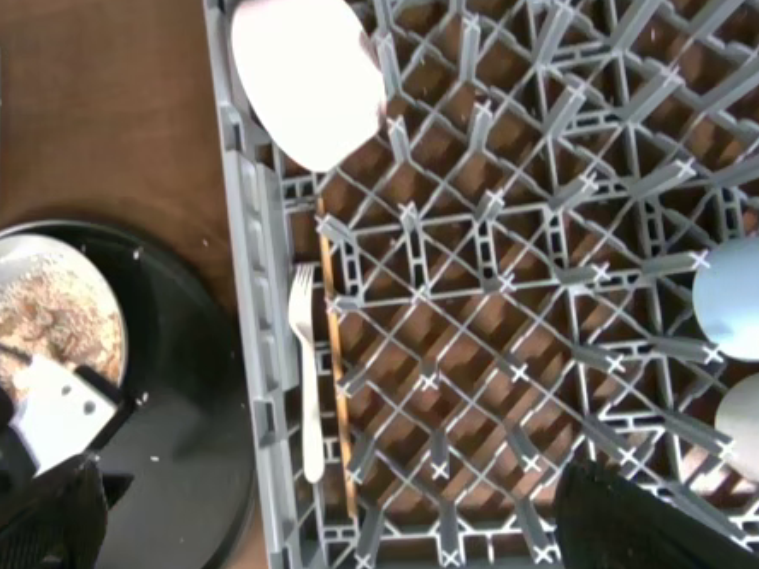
the round black tray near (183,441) left or right of hand:
left
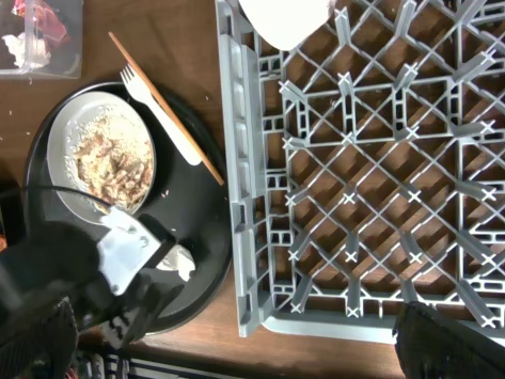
the round black tray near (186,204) left or right of hand:
left
